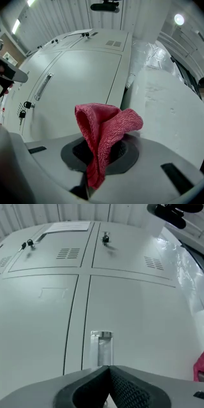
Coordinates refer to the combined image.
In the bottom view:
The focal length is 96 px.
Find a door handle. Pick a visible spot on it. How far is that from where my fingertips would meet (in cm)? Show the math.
Where the fingertips would meet: pixel (112, 362), depth ≈ 11.0 cm
Door handle: pixel (102, 347), depth ≈ 17.2 cm
Ahead = object depth - fingertip depth = 17.2 - 11.0 = 6.2 cm
Right of the fingertips ≈ -1.4 cm
Down from the fingertips ≈ -0.1 cm
Distance = √(ahead² + right² + down²) = √(6.2² + (-1.4)² + (-0.1)²) = 6.4 cm
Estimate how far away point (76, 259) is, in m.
0.256
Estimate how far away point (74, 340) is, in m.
0.171
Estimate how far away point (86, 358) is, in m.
0.161
